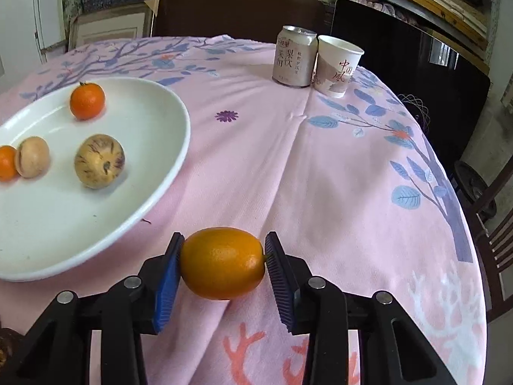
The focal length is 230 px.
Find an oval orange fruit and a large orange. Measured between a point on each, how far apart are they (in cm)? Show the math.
Oval orange fruit: at (88, 99), depth: about 21.5 cm
Large orange: at (221, 261), depth: about 9.7 cm
Gap across the image: about 19.4 cm
Depth gap = 21.5 - 9.7 = 11.8 cm
Total distance = sqrt(gap across the image^2 + depth gap^2) = sqrt(19.4^2 + 11.8^2) = 22.7 cm
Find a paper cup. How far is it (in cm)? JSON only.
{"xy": [339, 56], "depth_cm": 26.5}
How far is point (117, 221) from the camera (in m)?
0.14
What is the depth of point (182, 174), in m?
0.19
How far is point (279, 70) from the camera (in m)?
0.33
